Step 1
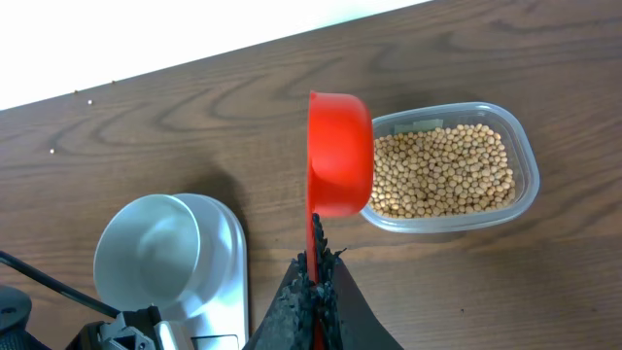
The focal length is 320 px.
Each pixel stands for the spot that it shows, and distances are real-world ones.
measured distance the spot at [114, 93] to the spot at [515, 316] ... 63.2 centimetres.
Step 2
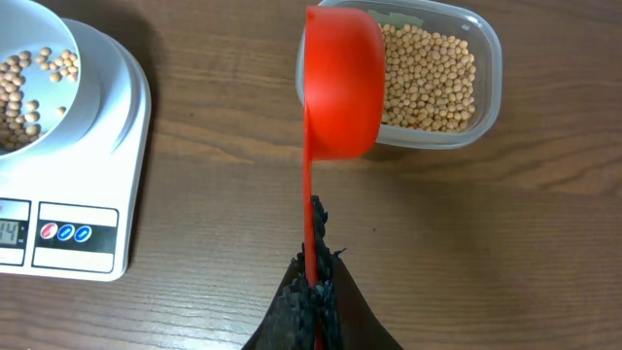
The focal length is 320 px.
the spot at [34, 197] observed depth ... 26.4 centimetres.
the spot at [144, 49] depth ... 31.1 centimetres.
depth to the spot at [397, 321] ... 28.7 centimetres.
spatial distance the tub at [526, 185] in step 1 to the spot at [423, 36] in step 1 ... 25.6 centimetres.
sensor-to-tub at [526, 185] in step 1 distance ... 27.3 centimetres.
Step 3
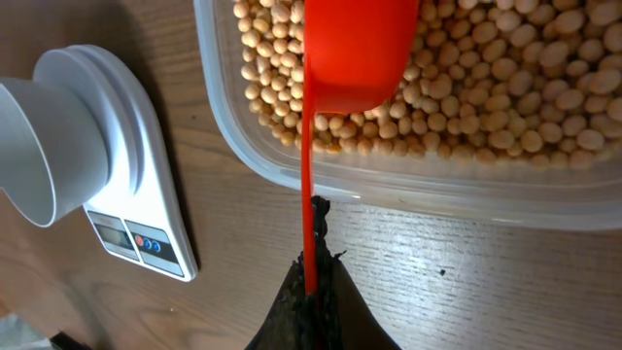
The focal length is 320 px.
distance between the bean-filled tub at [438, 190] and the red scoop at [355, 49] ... 5.2 centimetres.
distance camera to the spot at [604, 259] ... 14.1 centimetres.
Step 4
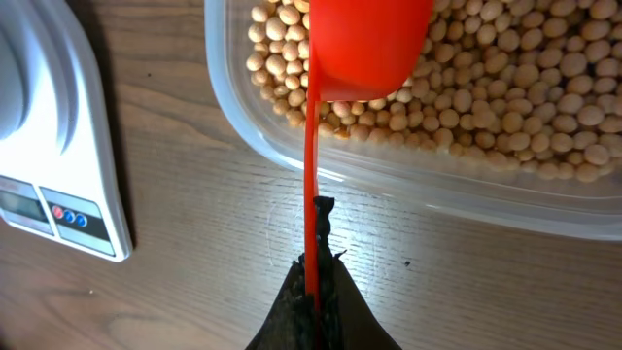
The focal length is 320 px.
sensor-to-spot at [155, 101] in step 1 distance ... 49.9 centimetres.
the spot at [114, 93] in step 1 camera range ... 52.7 centimetres.
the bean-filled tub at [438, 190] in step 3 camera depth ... 10.3 centimetres.
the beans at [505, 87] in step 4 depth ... 10.9 centimetres.
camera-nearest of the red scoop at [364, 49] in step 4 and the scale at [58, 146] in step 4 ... The red scoop.
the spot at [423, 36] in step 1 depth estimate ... 43.2 centimetres.
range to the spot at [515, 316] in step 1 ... 29.4 centimetres.
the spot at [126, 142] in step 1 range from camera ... 48.1 centimetres.
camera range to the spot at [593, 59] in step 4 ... 9.6 centimetres.
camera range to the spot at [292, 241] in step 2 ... 29.2 centimetres.
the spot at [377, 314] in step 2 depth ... 28.7 centimetres.
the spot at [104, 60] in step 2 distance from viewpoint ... 26.6 centimetres.
